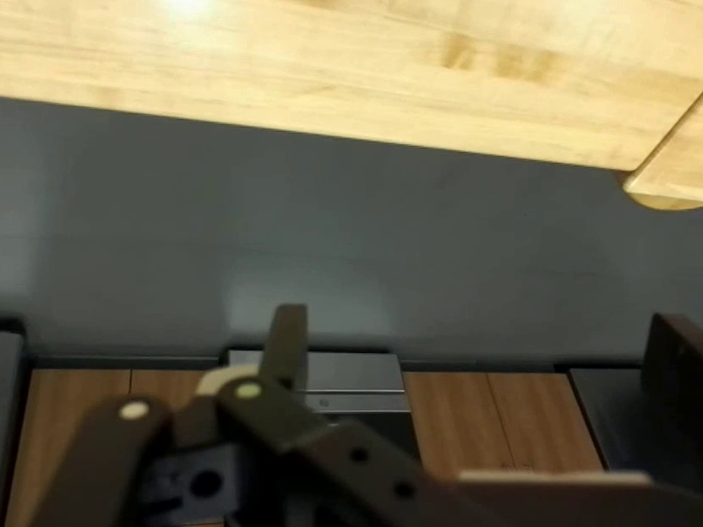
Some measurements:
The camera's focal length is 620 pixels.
Tell me the distance from the viewpoint to the grey floor seen at (x=332, y=230). Reply in plain English.

The grey floor seen at (x=332, y=230) has a depth from the camera of 1.88 m.

ok so the spot at (x=639, y=263) and the spot at (x=516, y=191), which one is further away from the camera in this shot
Reply in plain English.

Of the two, the spot at (x=639, y=263) and the spot at (x=516, y=191), the farther is the spot at (x=639, y=263).

how far away is the spot at (x=297, y=281) from the camera in this shot
Reply in plain English.

From the lens, the spot at (x=297, y=281) is about 2.08 m away.

Could you estimate how far the spot at (x=160, y=380) is from the camera? Reply in plain English.

The camera sees the spot at (x=160, y=380) at a depth of 2.33 m.

Which is further into the scene, the spot at (x=694, y=52) or the spot at (x=438, y=338)? Reply in plain English.

Comparing the spot at (x=694, y=52) with the spot at (x=438, y=338), the object at greater depth is the spot at (x=438, y=338).

What depth does the camera see the spot at (x=514, y=437) at? Reply in plain English.

The distance between the lens and the spot at (x=514, y=437) is 2.55 m.

What's the distance between the grey floor seen at (x=332, y=230) and the spot at (x=297, y=281)? Reply in plain English.

Measured in 3D, the distance from the grey floor seen at (x=332, y=230) to the spot at (x=297, y=281) is 0.28 m.

Measure how far the spot at (x=516, y=191) and the spot at (x=694, y=52) are from each other. Reply in plain English.

In the real scene, the spot at (x=516, y=191) and the spot at (x=694, y=52) are separated by 1.44 m, point to point.

